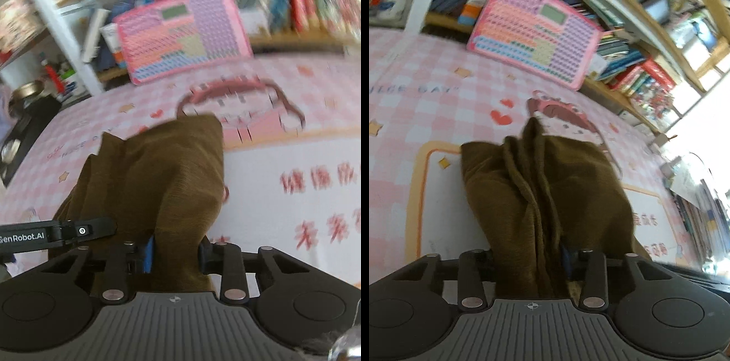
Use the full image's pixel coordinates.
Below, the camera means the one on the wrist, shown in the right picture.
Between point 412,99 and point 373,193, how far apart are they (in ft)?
0.47

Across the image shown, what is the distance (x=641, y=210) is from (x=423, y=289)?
38.4 cm

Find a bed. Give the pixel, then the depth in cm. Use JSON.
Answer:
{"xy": [380, 172], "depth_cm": 14.2}

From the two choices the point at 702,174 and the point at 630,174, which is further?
the point at 702,174

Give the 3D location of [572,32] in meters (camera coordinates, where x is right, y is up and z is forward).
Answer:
(0.067, 0.385, 0.436)

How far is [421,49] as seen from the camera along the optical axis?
281 millimetres

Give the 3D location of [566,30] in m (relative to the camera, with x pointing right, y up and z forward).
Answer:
(0.052, 0.383, 0.427)

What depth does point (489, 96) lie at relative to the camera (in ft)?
0.98

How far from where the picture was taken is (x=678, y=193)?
525mm

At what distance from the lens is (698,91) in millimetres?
625

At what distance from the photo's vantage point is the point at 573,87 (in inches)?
20.67

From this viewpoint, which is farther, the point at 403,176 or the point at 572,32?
the point at 572,32

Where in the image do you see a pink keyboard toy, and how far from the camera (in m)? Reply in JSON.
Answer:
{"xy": [536, 36], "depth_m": 0.406}

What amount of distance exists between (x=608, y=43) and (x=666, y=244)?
576 mm

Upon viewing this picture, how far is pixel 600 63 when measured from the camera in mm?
552

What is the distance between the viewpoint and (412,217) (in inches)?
5.59

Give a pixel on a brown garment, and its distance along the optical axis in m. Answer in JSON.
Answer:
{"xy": [533, 189], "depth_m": 0.136}

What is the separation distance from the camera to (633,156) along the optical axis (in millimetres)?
509

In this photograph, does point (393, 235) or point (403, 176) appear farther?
point (403, 176)

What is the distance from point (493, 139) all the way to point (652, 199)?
0.37 meters
